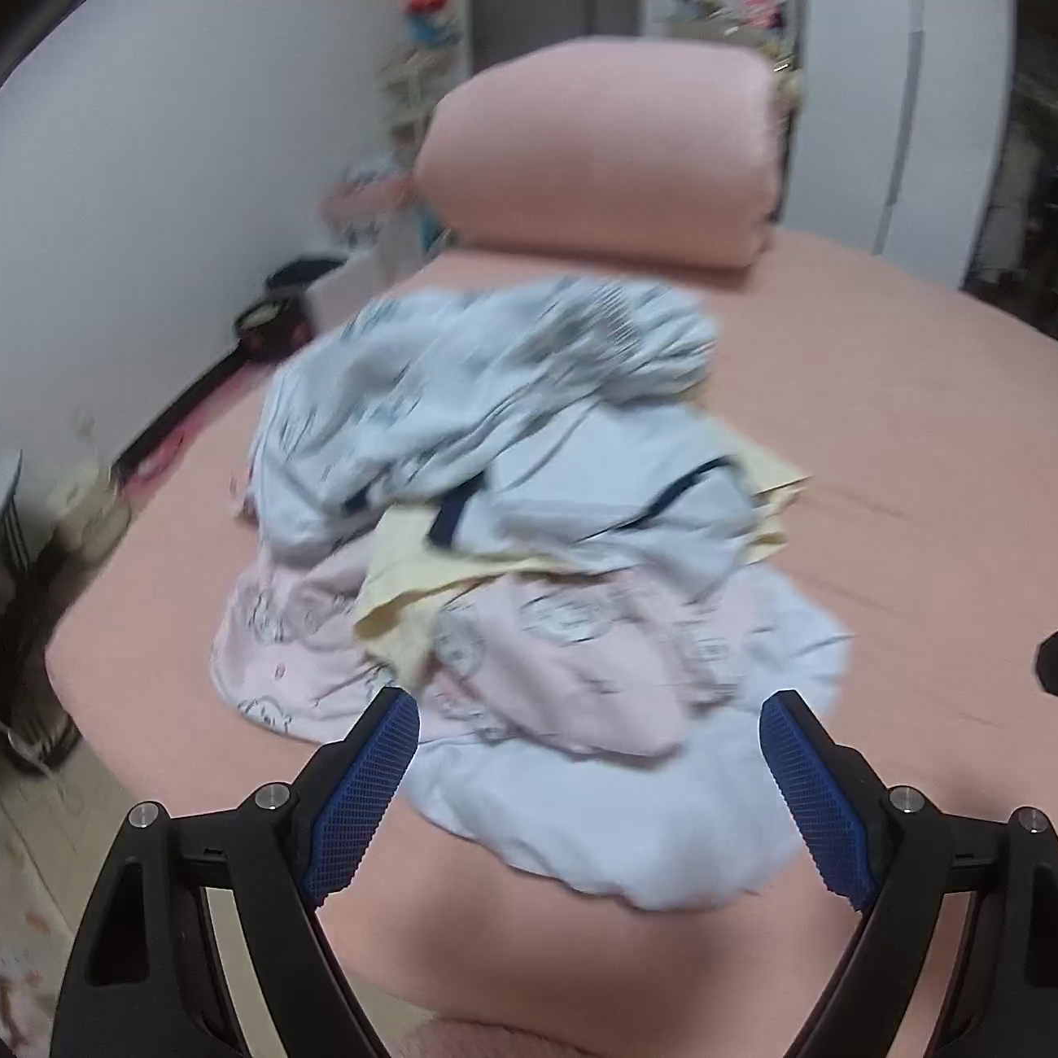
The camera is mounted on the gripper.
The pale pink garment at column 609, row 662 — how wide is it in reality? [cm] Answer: 8.6
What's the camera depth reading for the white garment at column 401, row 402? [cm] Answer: 27.4
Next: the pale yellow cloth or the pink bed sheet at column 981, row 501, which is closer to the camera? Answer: pale yellow cloth
